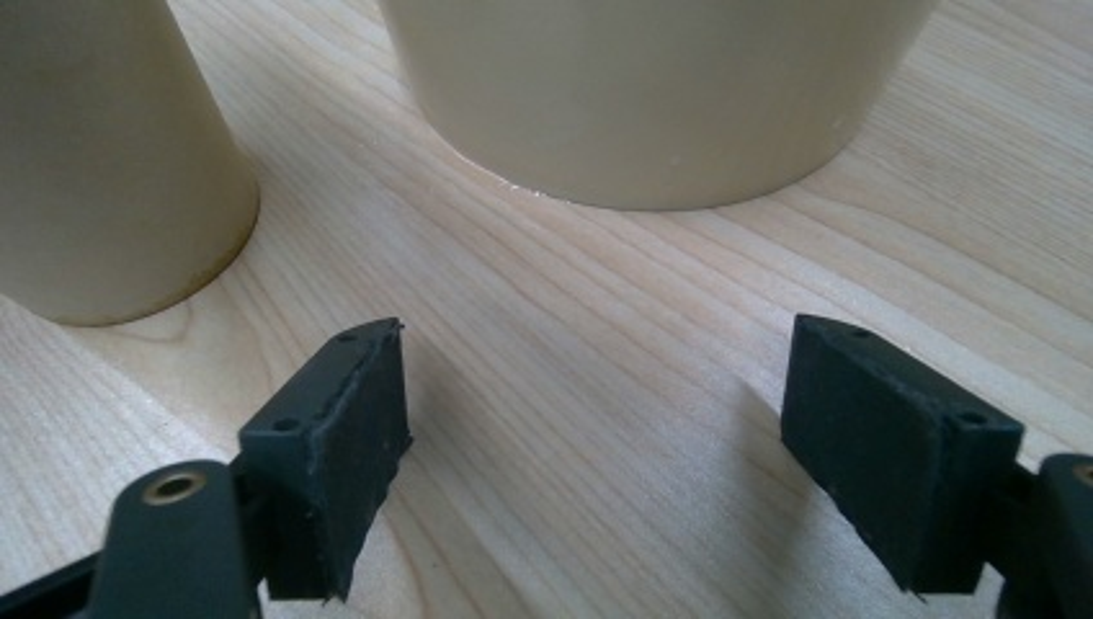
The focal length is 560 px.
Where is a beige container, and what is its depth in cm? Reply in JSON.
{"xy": [635, 104], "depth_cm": 10.6}
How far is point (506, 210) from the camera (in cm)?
13.2
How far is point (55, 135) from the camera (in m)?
0.084
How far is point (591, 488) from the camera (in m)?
0.099
